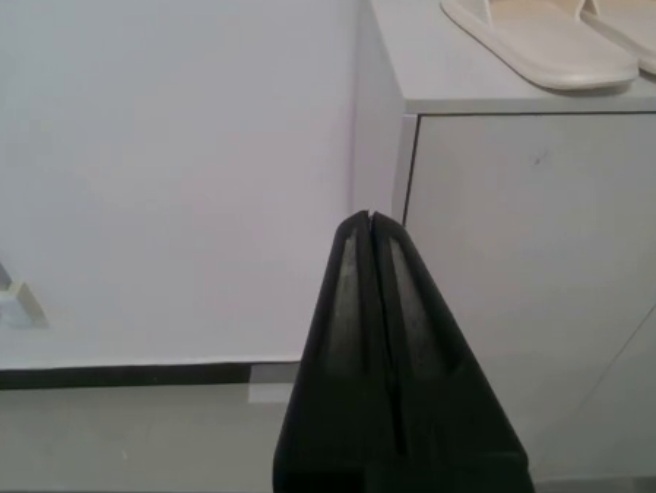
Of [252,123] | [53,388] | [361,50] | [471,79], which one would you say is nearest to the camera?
[471,79]

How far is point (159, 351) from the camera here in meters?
0.776

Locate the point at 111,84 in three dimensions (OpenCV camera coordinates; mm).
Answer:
(-224, -168, 488)

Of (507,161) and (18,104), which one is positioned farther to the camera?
(18,104)

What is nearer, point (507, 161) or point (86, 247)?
point (507, 161)

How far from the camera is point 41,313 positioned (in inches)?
27.63

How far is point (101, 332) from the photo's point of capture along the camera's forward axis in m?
0.737

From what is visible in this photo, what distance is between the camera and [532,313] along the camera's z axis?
378mm

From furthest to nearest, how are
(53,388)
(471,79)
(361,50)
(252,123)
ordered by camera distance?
(53,388), (252,123), (361,50), (471,79)

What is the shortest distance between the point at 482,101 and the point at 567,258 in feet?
0.491

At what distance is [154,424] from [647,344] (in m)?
0.716

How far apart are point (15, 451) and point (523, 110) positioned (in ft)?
2.891

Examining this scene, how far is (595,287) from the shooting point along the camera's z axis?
14.20 inches

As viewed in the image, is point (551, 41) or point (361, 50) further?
point (361, 50)

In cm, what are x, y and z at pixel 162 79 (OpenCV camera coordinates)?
(-17.2, -17.3, 49.0)

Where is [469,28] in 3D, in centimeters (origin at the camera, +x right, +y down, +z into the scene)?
(9.1, -14.0, 30.4)

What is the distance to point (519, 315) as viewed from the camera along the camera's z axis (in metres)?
0.378

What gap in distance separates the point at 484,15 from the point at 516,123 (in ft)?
0.262

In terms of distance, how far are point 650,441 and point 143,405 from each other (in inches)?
29.26

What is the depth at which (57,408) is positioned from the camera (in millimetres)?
796

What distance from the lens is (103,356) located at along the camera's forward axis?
2.545 ft

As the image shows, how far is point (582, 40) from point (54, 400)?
2.959 feet

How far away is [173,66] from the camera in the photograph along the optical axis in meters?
0.482
